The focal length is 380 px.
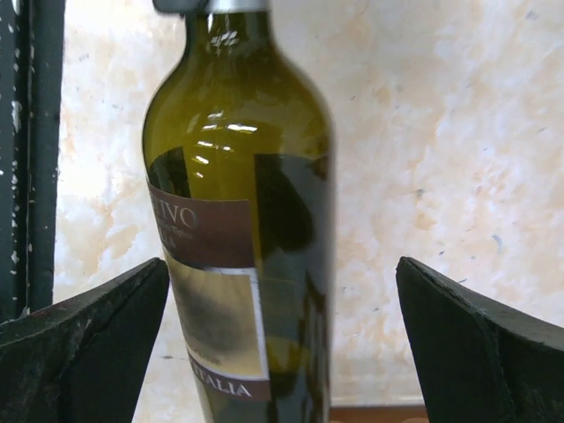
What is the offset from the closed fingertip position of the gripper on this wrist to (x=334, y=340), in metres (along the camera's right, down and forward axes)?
(0.047, 0.095, 0.192)

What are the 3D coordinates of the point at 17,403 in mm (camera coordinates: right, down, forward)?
(-46, 34, 67)

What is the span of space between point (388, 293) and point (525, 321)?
25.7 centimetres

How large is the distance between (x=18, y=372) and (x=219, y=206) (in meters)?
0.07

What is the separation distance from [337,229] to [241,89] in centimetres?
20.6

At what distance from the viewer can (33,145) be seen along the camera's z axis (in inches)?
9.55

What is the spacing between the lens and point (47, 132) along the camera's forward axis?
0.24 metres

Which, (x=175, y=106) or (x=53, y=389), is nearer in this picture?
(x=53, y=389)

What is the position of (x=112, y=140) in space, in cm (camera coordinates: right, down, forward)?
(-11.0, -4.6, 25.0)

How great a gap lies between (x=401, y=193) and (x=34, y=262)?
0.28 m

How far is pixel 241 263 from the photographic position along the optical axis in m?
0.13

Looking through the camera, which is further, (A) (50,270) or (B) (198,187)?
(A) (50,270)

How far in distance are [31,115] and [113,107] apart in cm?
4.9

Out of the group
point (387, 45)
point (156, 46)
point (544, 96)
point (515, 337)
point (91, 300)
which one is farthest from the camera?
point (544, 96)

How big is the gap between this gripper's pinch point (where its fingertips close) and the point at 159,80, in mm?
161

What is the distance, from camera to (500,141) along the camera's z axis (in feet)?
1.01

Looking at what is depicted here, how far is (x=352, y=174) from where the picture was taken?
292 millimetres

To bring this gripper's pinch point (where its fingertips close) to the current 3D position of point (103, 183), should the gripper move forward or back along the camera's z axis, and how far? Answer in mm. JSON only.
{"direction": "forward", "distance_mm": 108}

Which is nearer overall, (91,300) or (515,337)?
(515,337)

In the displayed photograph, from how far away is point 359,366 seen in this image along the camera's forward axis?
0.36 m

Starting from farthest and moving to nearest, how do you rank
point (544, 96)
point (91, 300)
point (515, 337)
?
point (544, 96)
point (91, 300)
point (515, 337)

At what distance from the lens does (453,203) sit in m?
0.32

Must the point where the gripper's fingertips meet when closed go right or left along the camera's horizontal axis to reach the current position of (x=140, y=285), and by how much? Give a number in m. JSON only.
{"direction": "left", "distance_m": 0.045}

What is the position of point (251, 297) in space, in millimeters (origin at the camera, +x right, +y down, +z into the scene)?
(-11, 30, 135)

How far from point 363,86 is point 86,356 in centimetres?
24.3

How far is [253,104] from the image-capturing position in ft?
0.37

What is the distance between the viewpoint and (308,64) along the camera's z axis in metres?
0.26
